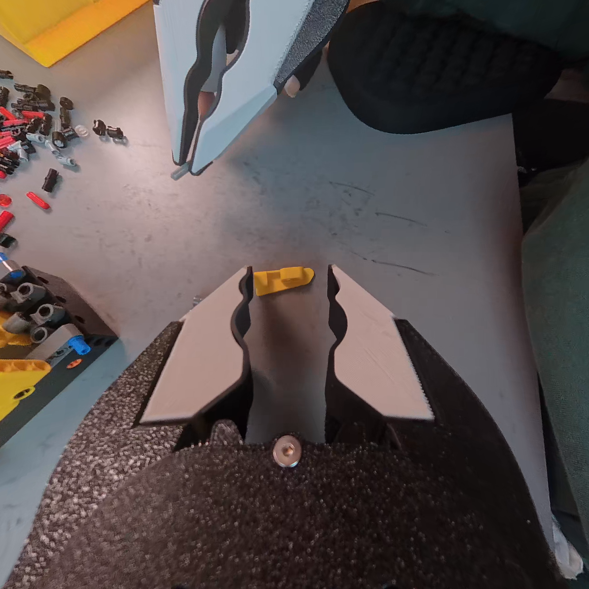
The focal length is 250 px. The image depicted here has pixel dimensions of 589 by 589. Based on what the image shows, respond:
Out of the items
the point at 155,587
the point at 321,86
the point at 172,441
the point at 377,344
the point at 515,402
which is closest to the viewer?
the point at 155,587

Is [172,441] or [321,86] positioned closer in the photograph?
[172,441]

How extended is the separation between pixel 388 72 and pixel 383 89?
0.016m

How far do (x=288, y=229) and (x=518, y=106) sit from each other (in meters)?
0.216

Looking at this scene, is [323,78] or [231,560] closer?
[231,560]

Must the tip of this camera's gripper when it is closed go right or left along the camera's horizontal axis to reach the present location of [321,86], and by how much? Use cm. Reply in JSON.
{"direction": "right", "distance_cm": 2.3}

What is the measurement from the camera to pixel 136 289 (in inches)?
6.22

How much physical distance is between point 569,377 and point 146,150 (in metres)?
0.298

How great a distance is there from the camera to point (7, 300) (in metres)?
0.116

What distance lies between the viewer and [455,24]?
0.673 feet

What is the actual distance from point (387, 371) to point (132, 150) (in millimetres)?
227

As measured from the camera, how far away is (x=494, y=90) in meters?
0.188

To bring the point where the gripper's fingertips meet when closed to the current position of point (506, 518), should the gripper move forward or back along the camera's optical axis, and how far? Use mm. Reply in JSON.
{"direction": "back", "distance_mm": 106}

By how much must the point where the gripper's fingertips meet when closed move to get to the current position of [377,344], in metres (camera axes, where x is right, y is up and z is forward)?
(0.028, -0.031, -0.069)

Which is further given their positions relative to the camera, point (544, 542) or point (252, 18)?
point (252, 18)

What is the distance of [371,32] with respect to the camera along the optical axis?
197 millimetres

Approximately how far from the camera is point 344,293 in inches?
4.31

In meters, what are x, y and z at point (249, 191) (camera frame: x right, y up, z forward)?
(-0.032, 0.075, 0.179)

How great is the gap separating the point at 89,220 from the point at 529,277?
0.936 ft

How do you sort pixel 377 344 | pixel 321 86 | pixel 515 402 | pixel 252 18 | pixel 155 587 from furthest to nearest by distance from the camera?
pixel 321 86 → pixel 515 402 → pixel 252 18 → pixel 377 344 → pixel 155 587

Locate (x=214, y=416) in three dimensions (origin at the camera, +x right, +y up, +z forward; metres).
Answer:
(-0.021, -0.032, 0.064)

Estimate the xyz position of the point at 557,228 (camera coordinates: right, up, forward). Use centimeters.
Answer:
(14.9, 3.7, 14.0)

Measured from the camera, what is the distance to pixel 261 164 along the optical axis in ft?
0.608

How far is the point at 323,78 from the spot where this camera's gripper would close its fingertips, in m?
0.179

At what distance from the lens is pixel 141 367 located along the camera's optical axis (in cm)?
7.5

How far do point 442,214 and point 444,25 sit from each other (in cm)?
16.6

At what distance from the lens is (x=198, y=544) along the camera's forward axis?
0.040m
